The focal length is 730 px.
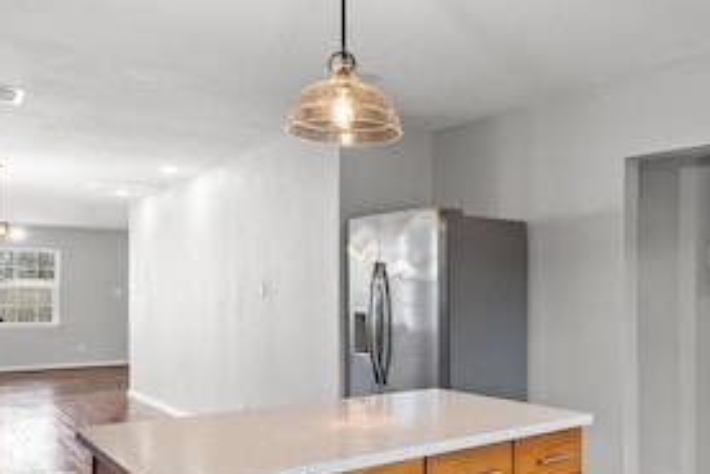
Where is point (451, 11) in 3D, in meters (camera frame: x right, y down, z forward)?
(0.45, -1.00, 3.28)

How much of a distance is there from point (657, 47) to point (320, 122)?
2.06 metres

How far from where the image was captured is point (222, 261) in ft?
24.8

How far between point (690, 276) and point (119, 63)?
11.7ft

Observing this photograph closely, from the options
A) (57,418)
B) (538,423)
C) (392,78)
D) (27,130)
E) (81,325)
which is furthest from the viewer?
(81,325)

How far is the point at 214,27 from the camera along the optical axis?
365 cm

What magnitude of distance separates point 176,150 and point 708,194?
4486 mm

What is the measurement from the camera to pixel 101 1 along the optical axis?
3.41 meters

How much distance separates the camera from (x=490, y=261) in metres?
4.42

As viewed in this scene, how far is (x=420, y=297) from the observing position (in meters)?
4.38

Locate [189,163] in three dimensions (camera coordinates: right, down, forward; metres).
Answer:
(-1.50, -0.68, 7.40)

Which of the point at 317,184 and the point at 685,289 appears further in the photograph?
the point at 317,184

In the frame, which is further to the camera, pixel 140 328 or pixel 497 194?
pixel 140 328

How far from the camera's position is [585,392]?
4171mm

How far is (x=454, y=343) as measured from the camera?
4.22m

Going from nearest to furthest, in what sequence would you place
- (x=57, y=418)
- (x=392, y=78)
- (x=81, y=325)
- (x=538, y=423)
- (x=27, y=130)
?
1. (x=538, y=423)
2. (x=392, y=78)
3. (x=27, y=130)
4. (x=57, y=418)
5. (x=81, y=325)

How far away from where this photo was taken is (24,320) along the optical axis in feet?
44.0

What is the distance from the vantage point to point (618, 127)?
13.3 ft

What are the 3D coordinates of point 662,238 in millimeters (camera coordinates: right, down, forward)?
(1988, 6, 4421)

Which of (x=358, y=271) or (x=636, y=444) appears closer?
(x=636, y=444)

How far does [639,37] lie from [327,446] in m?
2.55

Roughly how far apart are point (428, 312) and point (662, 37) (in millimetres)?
1995

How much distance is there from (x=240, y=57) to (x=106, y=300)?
10.8 meters
